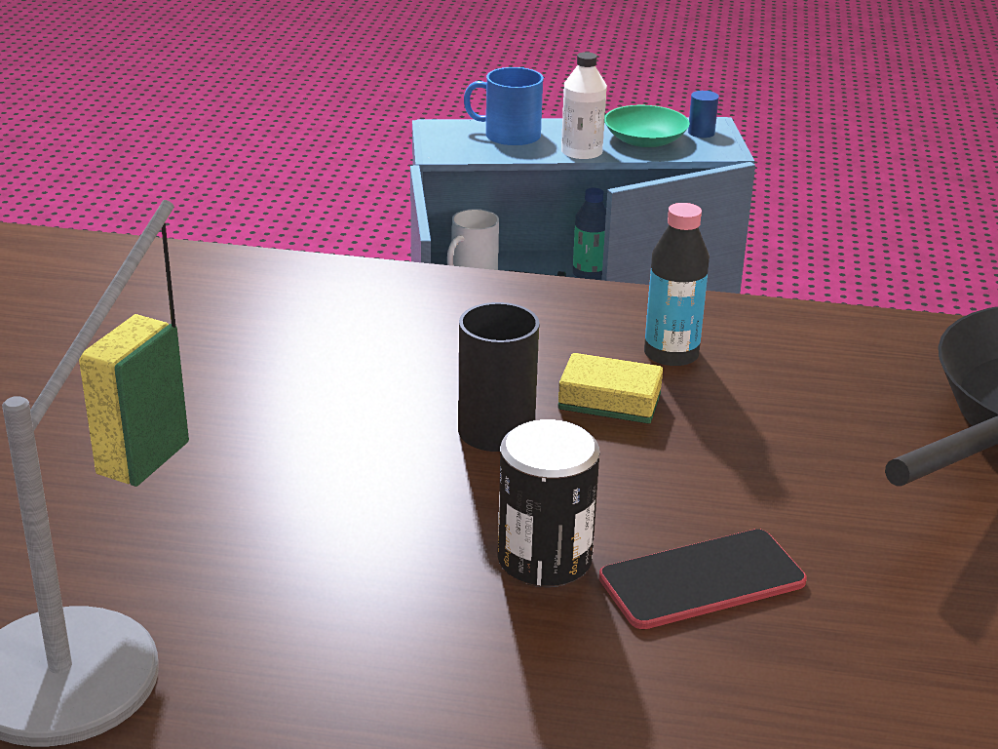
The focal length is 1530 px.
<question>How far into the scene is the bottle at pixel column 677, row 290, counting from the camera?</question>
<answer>1.41 meters.</answer>
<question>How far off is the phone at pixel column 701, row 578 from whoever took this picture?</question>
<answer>1.17 meters.</answer>
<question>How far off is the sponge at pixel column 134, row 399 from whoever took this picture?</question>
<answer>1.07 meters.</answer>
